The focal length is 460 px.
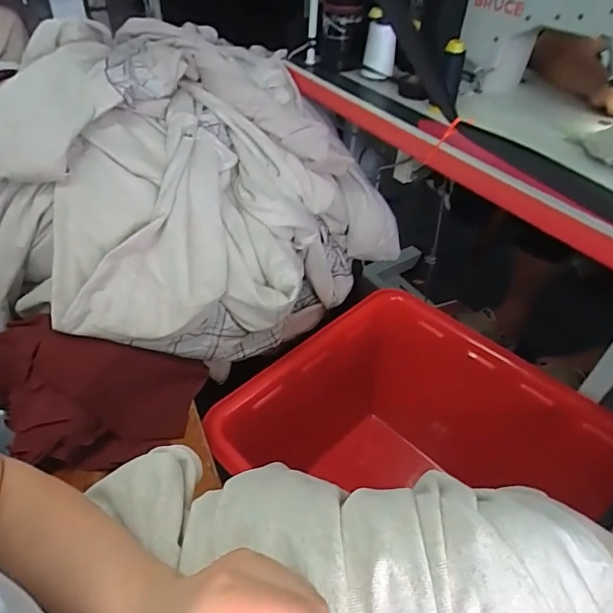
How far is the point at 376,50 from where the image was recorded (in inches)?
37.76

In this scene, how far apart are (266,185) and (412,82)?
381mm

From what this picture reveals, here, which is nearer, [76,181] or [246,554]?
[246,554]

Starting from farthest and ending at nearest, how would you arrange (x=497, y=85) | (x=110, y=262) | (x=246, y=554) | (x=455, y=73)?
(x=497, y=85), (x=455, y=73), (x=110, y=262), (x=246, y=554)

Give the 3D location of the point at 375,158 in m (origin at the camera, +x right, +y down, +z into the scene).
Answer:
(0.176, -0.380, 1.191)

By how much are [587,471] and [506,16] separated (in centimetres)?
84.9

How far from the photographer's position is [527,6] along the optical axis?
84.1cm

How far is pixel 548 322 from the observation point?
121.2 centimetres

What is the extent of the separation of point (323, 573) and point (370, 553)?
0.110ft

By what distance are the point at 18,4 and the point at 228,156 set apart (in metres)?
1.787

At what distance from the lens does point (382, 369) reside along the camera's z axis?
957 millimetres

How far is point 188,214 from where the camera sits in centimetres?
75.9

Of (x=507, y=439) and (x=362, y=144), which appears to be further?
(x=362, y=144)

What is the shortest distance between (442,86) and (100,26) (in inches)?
27.02

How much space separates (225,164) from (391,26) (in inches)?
18.23

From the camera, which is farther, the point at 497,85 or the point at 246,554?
the point at 497,85

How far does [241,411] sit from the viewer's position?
800 millimetres

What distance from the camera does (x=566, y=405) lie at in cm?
83.9

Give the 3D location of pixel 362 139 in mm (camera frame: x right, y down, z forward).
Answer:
(138, -409, 1137)

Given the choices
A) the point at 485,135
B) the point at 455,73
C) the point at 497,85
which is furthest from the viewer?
the point at 497,85

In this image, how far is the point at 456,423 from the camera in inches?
35.87

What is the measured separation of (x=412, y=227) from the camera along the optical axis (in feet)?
6.815

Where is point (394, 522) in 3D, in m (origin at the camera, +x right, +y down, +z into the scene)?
(0.061, 0.149, 0.320)
